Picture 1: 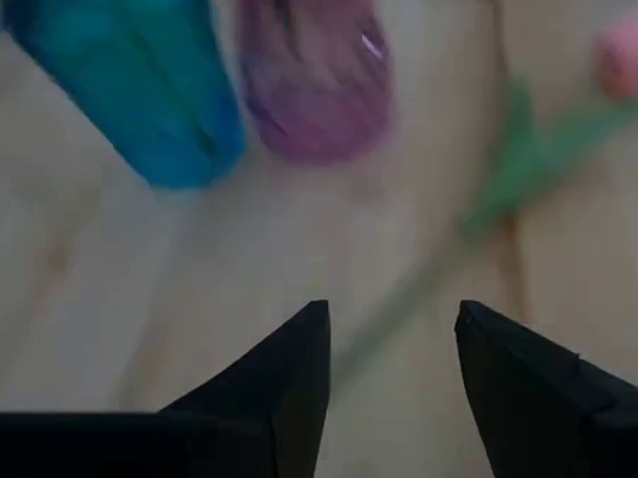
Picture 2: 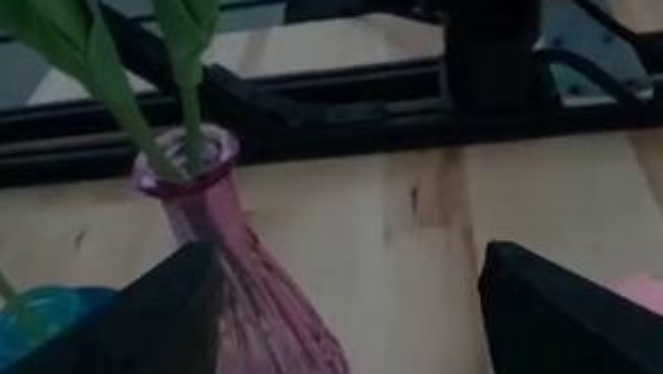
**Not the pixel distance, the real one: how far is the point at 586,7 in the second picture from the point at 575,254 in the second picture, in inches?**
7.1 in

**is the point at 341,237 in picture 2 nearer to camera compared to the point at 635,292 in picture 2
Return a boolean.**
false

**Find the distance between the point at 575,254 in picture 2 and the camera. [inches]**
14.0 in

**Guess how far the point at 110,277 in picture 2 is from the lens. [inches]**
15.6 in

